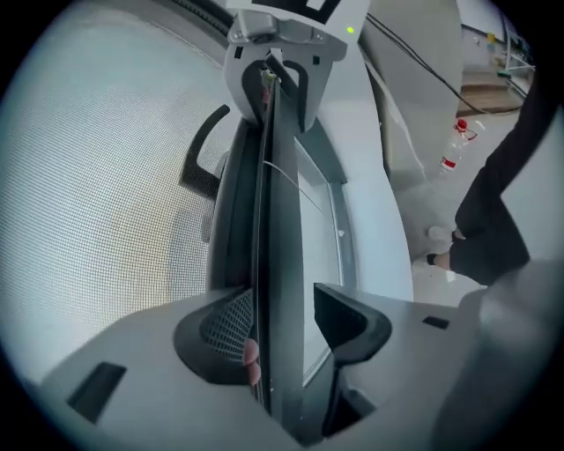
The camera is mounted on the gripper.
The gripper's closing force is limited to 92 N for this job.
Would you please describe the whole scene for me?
A wide, round-edged view looks down past pale grey gripper parts with dark pads at a long, dark strip-like object. A finely meshed or textured pale surface fills the left side. On the right, a person's dark-clothed leg and a clear bottle with a red cap can be seen near a light floor.
From the camera, how far is the bar located at (278,221)? (in meters) Leave out the unit.
0.117
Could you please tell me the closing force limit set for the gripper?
92 N
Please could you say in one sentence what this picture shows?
It shows a fisheye view of a gripper at a long, dark strip-like object, with a person's leg and a red-capped bottle off to the right.
how far is it the bar located at (278,221) to point (389,219)
(in meters) Leave out the unit.
0.774
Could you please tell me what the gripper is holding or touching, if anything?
A long, dark strip or panel edge
How far does the camera sit from point (352,148)? (in meters) Leave out the unit.
0.570
Is it the case that point (356,234) is closer to the camera than point (178,167)?
No.
